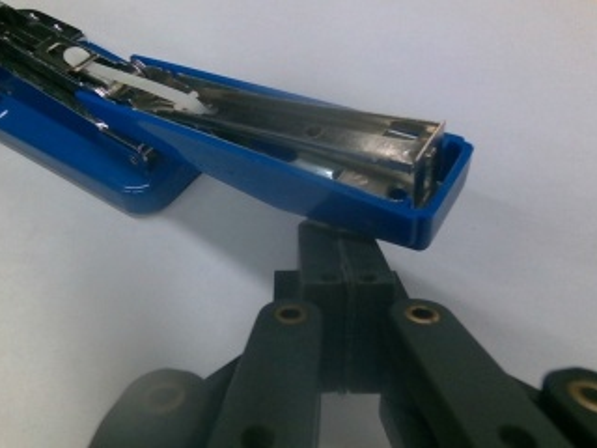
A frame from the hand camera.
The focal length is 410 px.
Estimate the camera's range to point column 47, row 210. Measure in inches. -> 5.4 inches.
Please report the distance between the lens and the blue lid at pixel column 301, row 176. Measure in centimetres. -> 7.8 centimetres.
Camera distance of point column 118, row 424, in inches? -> 2.0 inches.
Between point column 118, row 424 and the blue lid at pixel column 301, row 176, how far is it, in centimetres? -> 5.0 centimetres.
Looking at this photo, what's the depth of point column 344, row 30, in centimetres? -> 19.5 centimetres.
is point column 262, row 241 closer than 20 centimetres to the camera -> Yep.
